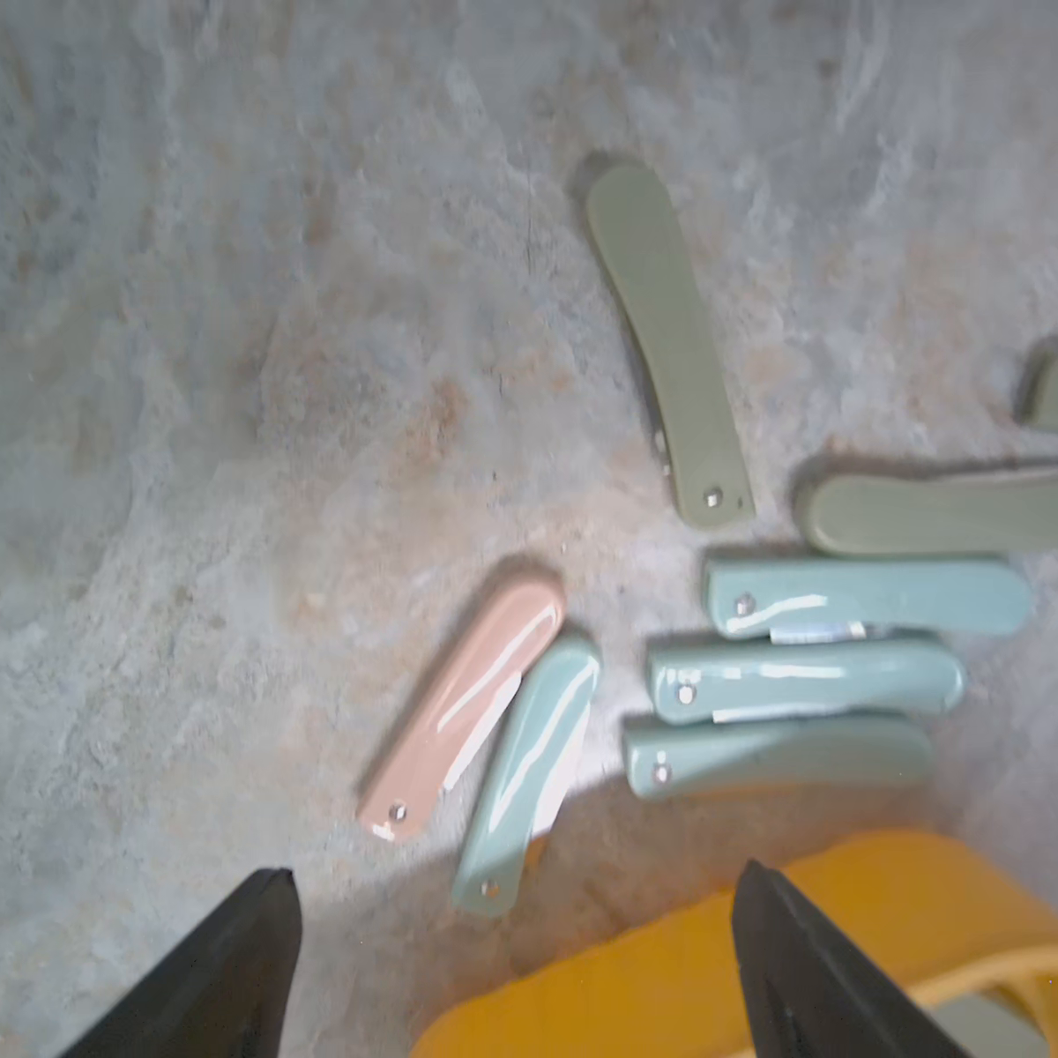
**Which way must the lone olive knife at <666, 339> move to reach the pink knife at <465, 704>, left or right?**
left

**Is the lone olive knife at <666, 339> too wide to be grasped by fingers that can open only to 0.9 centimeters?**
yep

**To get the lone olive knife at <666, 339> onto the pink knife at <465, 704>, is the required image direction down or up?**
down

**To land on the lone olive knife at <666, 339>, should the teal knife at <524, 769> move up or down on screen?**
up

